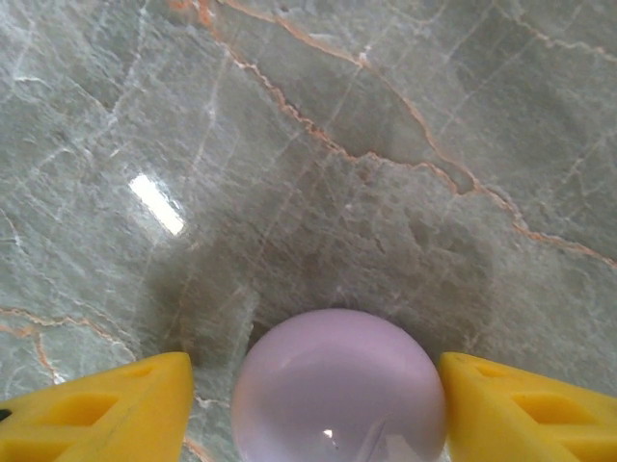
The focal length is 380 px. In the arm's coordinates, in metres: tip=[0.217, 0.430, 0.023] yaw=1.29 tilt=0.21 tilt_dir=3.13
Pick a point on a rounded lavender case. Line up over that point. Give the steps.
Rounded lavender case: at (337, 386)
Spot straight below the gripper: (313, 369)
Offset right in the picture ≈ 0.005 m
Offset up in the picture ≈ 0.007 m (measured in the arm's xy plane; from this camera angle, the point appears below the landing spot)
Picture right, in the arm's axes = (cos(yaw), sin(yaw)) = (cos(1.29), sin(1.29)) = (0.277, 0.961)
Picture up, in the arm's axes = (-sin(yaw), cos(yaw)) = (-0.961, 0.277)
Move = offset right × picture right + offset up × picture up = 0.005 × (0.277, 0.961) + 0.007 × (-0.961, 0.277) = (-0.005, 0.007) m
New position = tip + move = (0.217, 0.430) + (-0.005, 0.007) = (0.212, 0.437) m
Length of the move = √((-0.005)² + 0.007²) = 0.009 m
Lined up already (within 0.02 m)? 0.009 < 0.02, so yes
